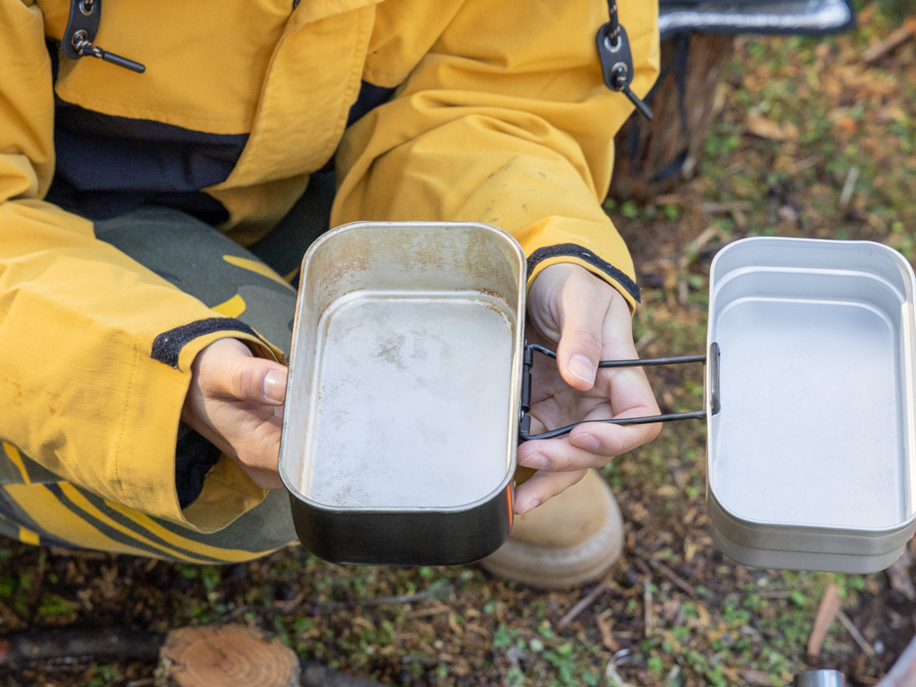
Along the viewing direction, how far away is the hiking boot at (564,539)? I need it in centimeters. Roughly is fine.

83

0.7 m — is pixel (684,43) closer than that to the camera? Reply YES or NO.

NO

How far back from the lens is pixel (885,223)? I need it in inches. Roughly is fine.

43

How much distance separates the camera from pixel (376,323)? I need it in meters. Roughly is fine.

0.65

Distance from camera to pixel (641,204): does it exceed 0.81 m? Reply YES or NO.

YES

